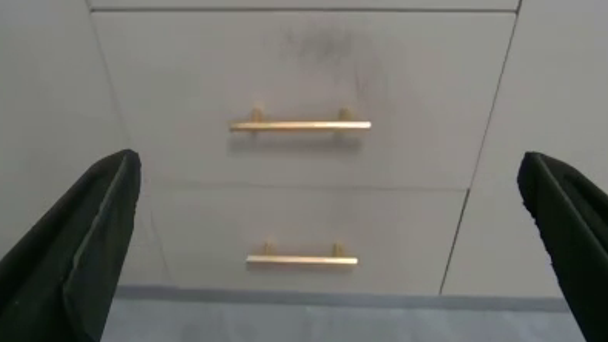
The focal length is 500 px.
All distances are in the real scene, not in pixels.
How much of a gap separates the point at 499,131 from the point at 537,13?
0.476 ft

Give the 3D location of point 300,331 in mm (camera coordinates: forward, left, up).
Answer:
(805, 5, -258)

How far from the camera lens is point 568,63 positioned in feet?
1.713

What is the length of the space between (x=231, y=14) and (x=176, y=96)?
0.118m

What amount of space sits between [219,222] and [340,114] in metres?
0.242

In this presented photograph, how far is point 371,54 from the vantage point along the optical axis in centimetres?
51.5

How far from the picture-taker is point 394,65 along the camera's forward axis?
0.524 m

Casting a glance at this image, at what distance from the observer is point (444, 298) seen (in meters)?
0.860

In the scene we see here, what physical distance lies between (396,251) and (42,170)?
490 millimetres

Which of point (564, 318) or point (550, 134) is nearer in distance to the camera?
point (550, 134)

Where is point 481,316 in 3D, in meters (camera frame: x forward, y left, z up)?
(0.830, -0.291, -0.240)

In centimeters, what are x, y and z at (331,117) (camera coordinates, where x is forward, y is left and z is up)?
(57.2, -3.1, 6.0)

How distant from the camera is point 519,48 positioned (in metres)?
0.510

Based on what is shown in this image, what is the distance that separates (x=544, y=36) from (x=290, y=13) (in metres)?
0.251

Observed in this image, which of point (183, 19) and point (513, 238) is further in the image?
point (513, 238)

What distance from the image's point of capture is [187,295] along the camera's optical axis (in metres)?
0.818

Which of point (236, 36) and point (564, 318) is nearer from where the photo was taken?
point (236, 36)

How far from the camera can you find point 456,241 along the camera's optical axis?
72.1cm

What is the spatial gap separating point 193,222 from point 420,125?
33.2cm

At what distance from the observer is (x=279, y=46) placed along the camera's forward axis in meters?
0.510

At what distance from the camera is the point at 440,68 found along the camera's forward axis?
52.7cm
